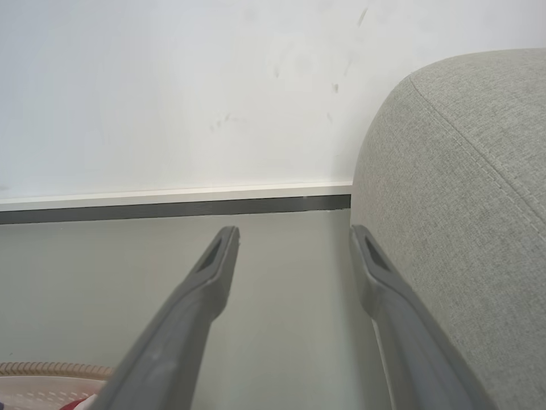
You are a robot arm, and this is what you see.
camera depth of the dark skirting strip at pixel (139, 211) (mm) = 617
farther target (the spot at pixel (190, 69), the seat at pixel (508, 200)) = spot at pixel (190, 69)
proximity winner the spot at pixel (496, 64) vs the spot at pixel (52, 283) = spot at pixel (496, 64)
spatial distance the seat at pixel (508, 200) to the dark skirting strip at pixel (139, 211) (mm) = 632
camera depth of the spot at pixel (472, 96) (mm) = 192
farther target (the spot at pixel (120, 340), the spot at pixel (151, 152)) = spot at pixel (151, 152)
